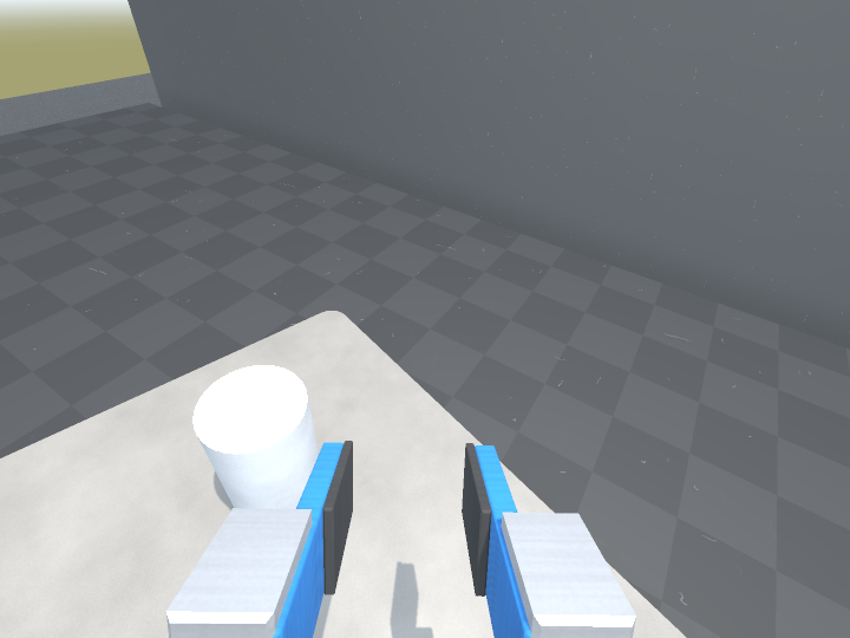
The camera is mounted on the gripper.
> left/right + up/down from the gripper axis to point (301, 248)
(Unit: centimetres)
Left by 12 centimeters, then up by 5 centimeters.
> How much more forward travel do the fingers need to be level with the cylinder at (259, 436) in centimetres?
7 centimeters.
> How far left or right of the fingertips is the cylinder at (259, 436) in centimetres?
Left by 7 centimeters.
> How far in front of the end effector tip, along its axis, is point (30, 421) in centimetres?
16 centimeters.
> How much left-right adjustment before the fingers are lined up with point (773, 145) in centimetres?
Right by 31 centimeters.
